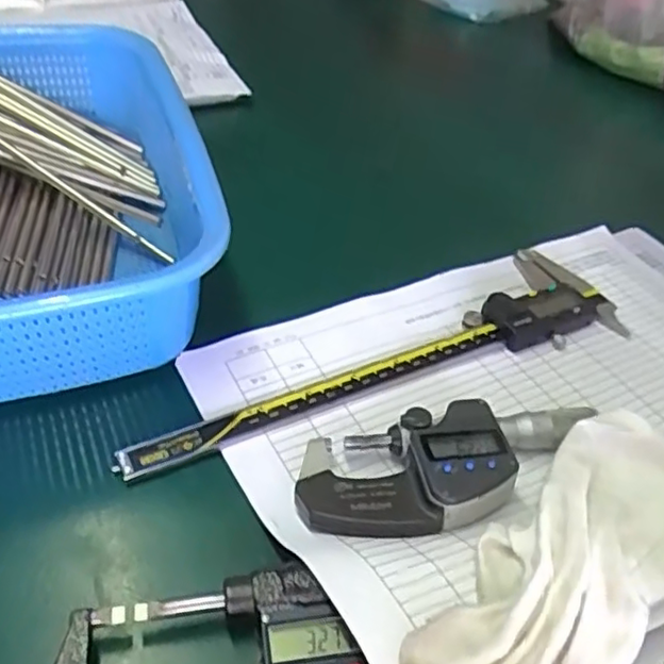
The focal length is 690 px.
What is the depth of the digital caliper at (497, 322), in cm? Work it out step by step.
Opposite edges: (117, 451), (614, 305)
Real size ≈ 27.3 cm
Size in pixels = √((614 - 117)² + (451 - 305)²) = 518 px
Distance from the camera = focal length × real size / size in pixels = 690 × 27.3 / 518 = 36.4 cm
